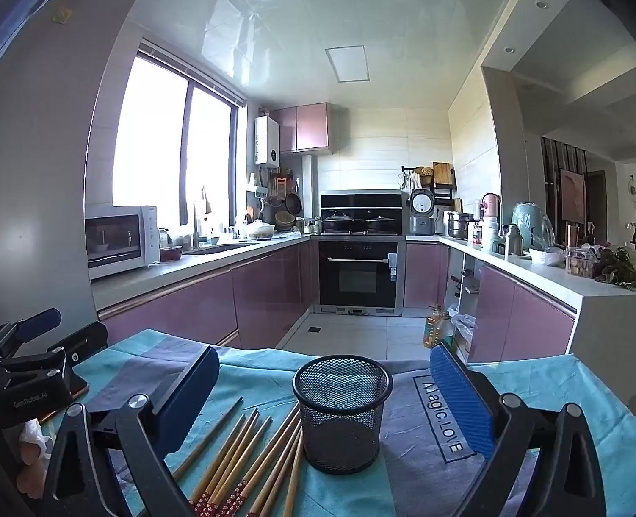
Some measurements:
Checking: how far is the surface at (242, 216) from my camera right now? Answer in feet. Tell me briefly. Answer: Roughly 8.1ft.
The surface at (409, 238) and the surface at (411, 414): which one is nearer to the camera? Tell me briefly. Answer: Going with the surface at (411, 414).
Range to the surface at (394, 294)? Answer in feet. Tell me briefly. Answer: Around 8.1ft.
